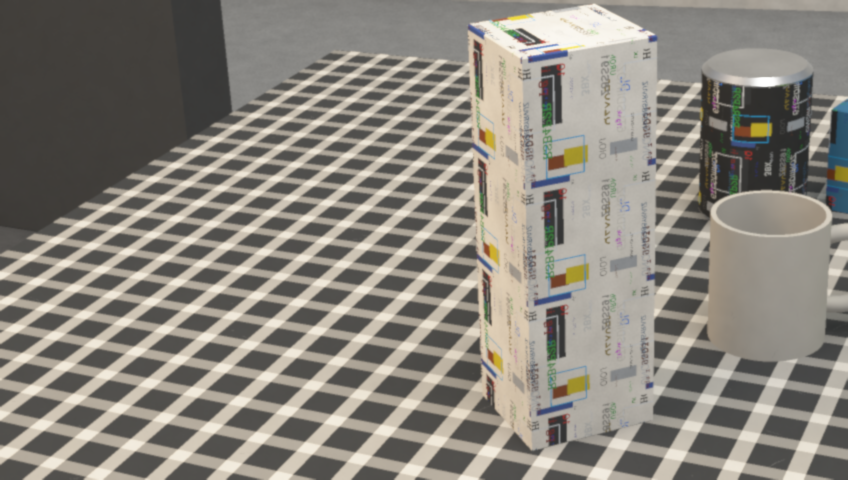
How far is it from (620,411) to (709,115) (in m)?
0.293

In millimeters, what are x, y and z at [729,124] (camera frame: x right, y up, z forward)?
(204, 77, 1038)

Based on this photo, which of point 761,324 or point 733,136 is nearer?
point 761,324

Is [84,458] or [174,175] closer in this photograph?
[84,458]

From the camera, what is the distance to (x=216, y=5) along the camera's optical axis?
2810 millimetres

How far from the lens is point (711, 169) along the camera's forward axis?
1.063 metres

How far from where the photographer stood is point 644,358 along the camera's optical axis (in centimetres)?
82.6

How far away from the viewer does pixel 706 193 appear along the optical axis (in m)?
1.075

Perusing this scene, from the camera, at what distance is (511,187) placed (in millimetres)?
777

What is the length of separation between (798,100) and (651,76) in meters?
0.300

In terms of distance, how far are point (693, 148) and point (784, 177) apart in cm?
17.3

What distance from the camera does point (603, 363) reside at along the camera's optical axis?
0.817 metres

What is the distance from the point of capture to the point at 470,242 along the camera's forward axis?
1.073m

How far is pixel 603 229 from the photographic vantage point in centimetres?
78.6

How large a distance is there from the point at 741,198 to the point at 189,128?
1963 millimetres

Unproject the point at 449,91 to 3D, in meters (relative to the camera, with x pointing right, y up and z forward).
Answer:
(0.023, 0.131, 1.373)

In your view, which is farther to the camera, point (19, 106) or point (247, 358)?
point (19, 106)

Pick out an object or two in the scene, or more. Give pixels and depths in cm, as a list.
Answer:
- can (754, 124): 103.1 cm
